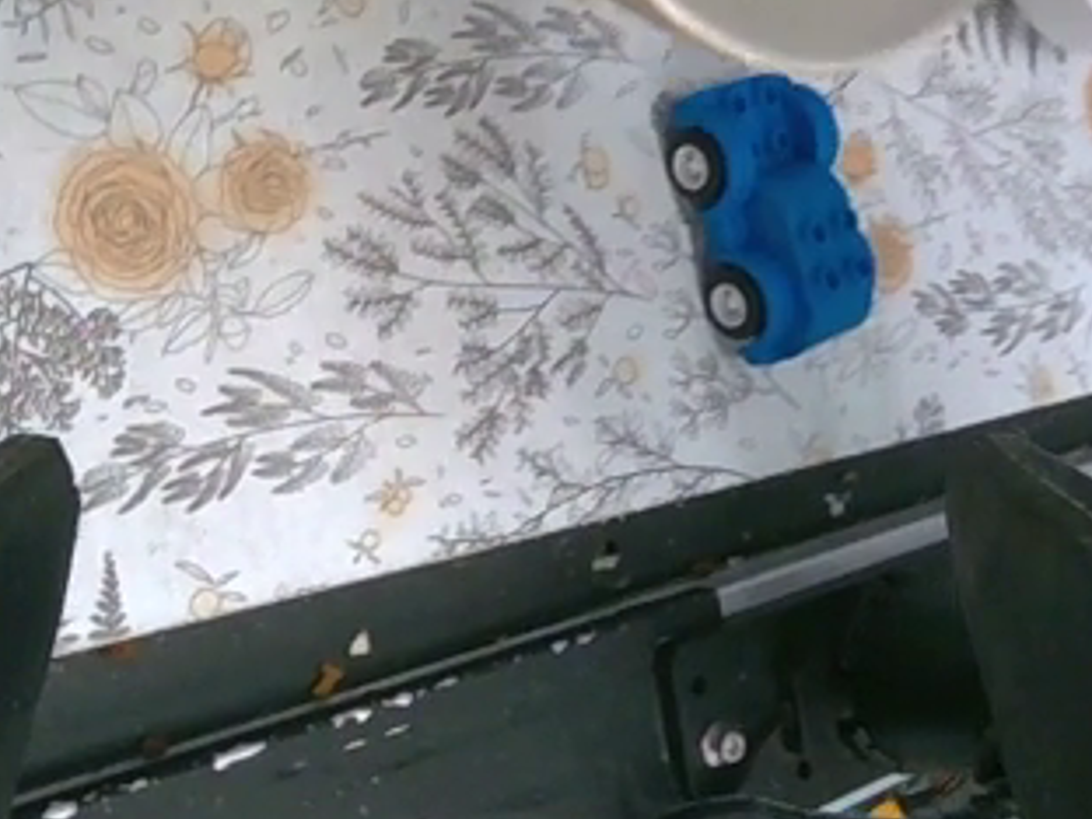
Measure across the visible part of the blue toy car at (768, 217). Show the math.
Real size ≈ 5.1 cm
Edge pixels: (702, 235), (848, 197)
Size in the image = √((848 - 702)² + (235 - 197)²) = 151 px
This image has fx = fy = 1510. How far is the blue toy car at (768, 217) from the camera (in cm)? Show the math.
Distance from the camera = focal length × real size / size in the image = 1510 × 5.1 / 151 = 51.0 cm
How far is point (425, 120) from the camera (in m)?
0.459
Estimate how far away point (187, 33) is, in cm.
41.6
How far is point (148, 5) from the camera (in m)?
0.410
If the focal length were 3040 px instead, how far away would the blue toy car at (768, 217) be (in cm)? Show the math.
Distance from the camera = focal length × real size / size in the image = 3040 × 5.1 / 151 = 102.7 cm
